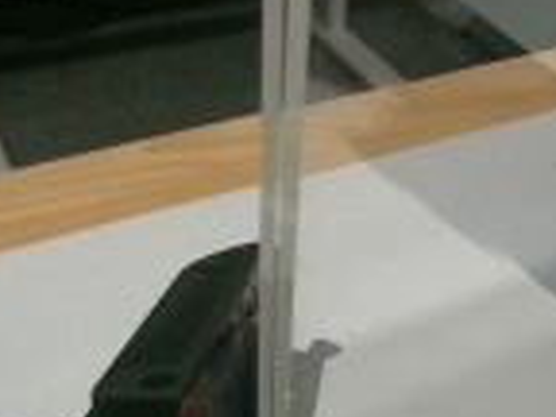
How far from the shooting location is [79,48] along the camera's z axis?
1.934m

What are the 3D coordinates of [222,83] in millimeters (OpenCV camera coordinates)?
(-108, -256, 1810)

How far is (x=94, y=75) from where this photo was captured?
1.836 m

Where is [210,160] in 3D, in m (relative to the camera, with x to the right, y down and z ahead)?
(-0.027, -0.019, 0.364)

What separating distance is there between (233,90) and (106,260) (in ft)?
4.975

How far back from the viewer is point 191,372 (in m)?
0.076

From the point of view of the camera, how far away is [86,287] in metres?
0.274

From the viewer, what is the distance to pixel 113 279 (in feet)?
0.909

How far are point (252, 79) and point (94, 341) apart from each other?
5.244ft

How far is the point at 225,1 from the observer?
2.148 m

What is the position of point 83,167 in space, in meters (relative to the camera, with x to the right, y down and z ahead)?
(-0.077, -0.015, 0.361)

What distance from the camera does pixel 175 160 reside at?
14.36 inches

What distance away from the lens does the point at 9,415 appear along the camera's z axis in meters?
0.231

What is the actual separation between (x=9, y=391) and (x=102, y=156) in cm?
14.9

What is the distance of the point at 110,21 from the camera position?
6.724ft
